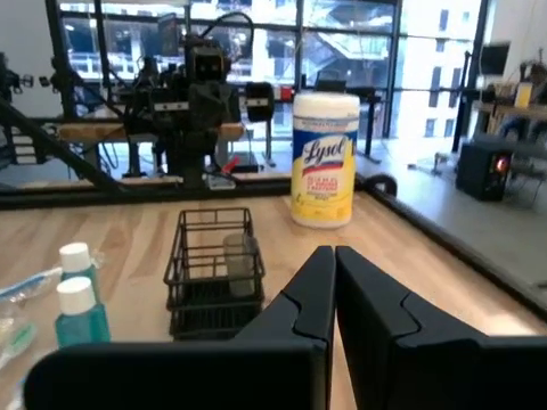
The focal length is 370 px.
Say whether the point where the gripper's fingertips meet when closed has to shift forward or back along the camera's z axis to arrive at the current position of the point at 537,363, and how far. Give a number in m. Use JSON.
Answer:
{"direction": "back", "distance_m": 0.075}

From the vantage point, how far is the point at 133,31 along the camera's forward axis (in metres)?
4.091

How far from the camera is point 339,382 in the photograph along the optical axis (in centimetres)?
31.2

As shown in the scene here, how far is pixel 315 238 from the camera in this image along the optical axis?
583 mm

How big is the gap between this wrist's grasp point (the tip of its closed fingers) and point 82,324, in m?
0.254

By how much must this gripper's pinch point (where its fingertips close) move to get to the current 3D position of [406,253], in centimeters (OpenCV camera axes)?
(17.5, 5.3, 42.1)

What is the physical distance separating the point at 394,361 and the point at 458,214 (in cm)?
309.6

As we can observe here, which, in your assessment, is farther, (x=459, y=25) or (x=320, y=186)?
(x=459, y=25)

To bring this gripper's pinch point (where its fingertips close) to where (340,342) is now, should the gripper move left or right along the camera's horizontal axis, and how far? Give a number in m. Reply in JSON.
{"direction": "right", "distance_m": 0.045}

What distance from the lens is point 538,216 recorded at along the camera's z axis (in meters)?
2.769

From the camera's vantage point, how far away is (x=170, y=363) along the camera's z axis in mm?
35

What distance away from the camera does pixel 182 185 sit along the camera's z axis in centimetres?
76.5

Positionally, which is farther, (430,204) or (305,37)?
(305,37)

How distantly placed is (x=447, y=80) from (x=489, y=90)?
144.3cm

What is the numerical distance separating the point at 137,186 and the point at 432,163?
4.053m

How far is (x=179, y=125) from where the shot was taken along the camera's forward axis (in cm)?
66.6

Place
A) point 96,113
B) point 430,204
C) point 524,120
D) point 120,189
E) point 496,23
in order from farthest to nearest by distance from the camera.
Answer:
point 496,23 → point 524,120 → point 430,204 → point 96,113 → point 120,189

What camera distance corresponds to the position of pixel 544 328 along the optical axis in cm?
36.3

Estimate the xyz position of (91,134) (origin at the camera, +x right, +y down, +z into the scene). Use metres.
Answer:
(-0.763, -0.296, 1.625)

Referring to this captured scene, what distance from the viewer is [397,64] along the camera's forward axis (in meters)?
4.842

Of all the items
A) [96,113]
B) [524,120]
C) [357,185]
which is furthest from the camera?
[524,120]

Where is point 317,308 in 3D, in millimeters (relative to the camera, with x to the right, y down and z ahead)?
(8, 19, 68)

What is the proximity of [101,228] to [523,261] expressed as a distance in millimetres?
2370

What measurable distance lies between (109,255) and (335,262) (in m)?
0.503

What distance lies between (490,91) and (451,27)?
5.382 ft

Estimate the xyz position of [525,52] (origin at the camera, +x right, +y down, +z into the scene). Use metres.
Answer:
(3.163, -1.910, 4.332)

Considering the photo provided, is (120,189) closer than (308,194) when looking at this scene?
No
